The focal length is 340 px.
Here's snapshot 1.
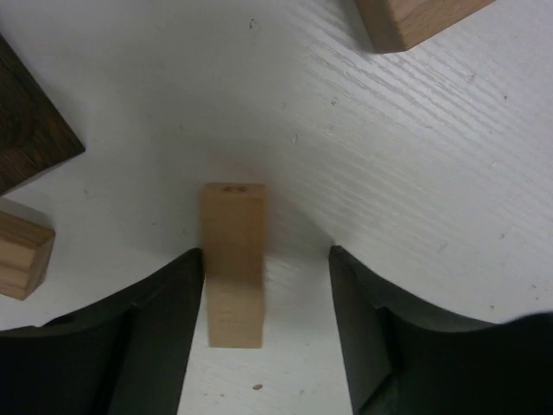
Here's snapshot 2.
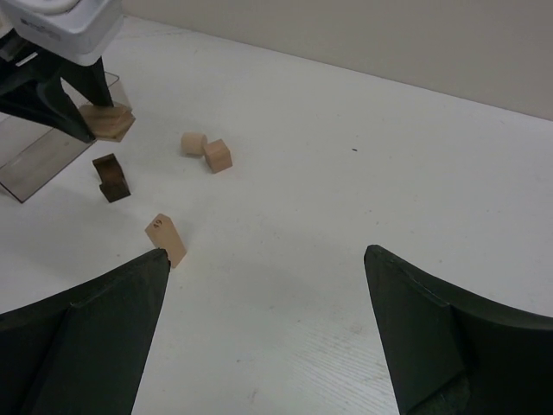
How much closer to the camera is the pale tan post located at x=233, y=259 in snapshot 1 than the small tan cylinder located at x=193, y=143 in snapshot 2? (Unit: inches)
13.7 inches
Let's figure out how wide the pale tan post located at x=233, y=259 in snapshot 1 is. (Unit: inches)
1.0 inches
